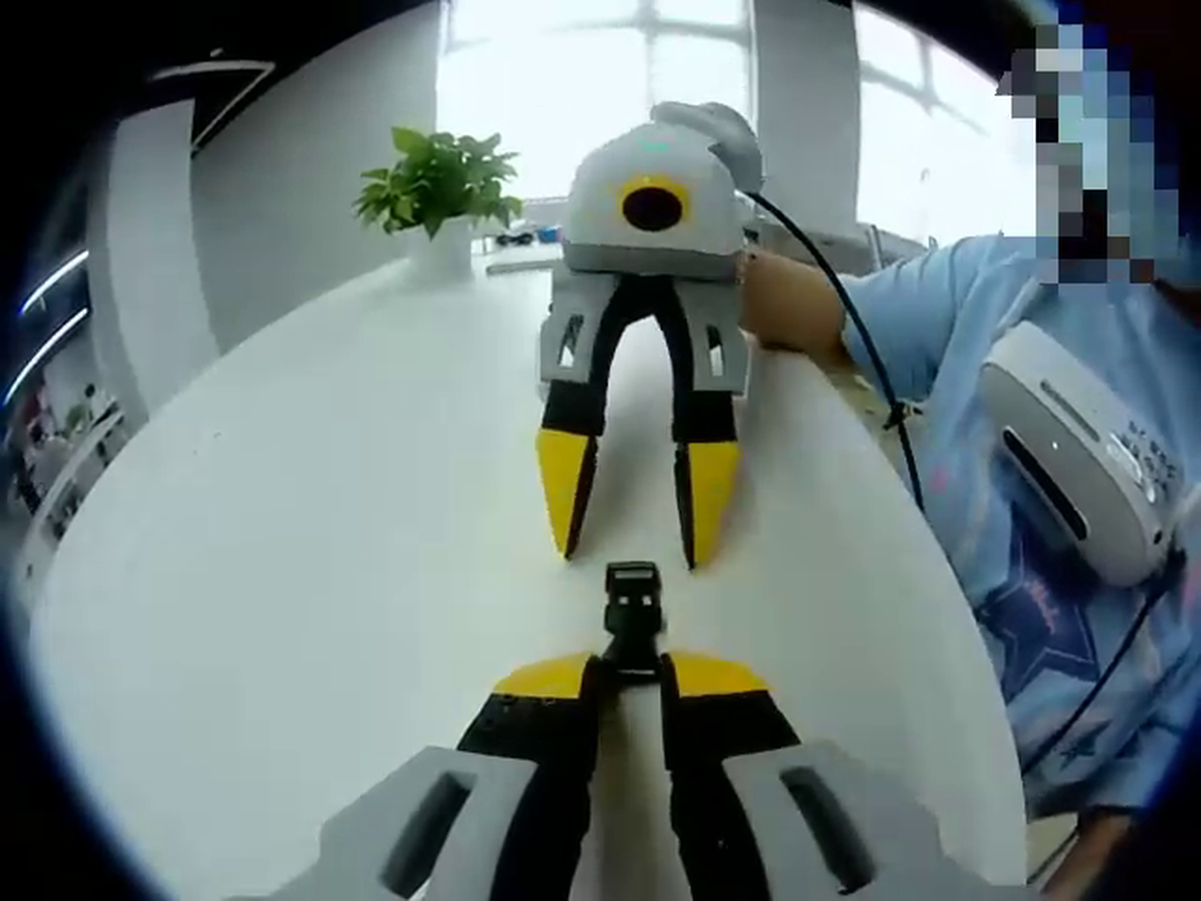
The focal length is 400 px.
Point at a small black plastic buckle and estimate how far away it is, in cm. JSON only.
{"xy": [631, 582], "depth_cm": 14.6}
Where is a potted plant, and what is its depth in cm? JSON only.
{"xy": [443, 186], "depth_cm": 57.2}
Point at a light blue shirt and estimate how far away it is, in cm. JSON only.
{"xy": [931, 320], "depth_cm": 23.3}
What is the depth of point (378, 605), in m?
0.146
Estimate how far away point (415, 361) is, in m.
0.349
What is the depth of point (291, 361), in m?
0.408
